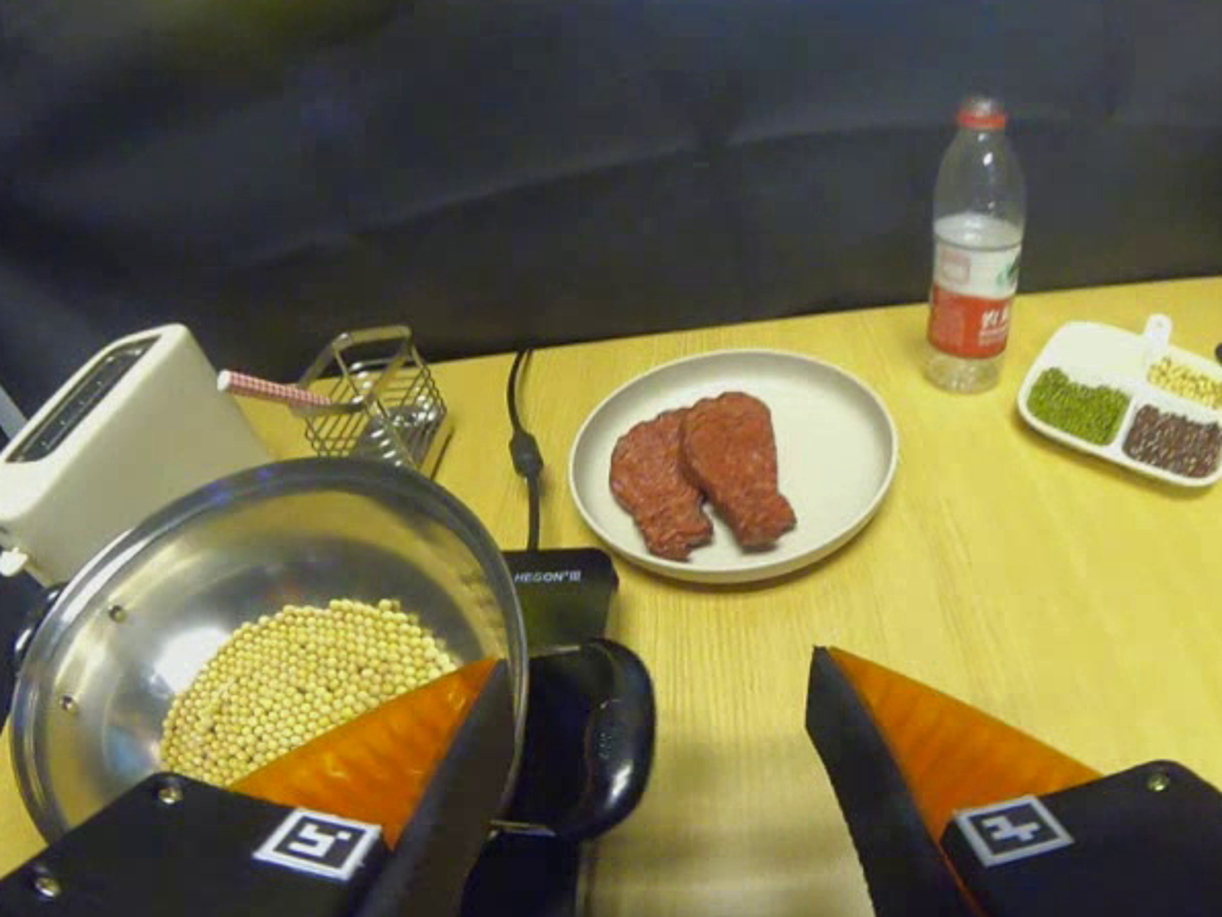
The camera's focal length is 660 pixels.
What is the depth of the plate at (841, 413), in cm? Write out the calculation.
Real size ≈ 21.1 cm
Edge pixels: (571, 465), (897, 465)
Size in the image = 897 - 571 = 326 px
Depth = focal length · real size / size in the image = 660 · 21.1 / 326 = 42.7 cm
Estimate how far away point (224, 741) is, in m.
0.214
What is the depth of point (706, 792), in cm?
25.7
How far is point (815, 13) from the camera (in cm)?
40.6
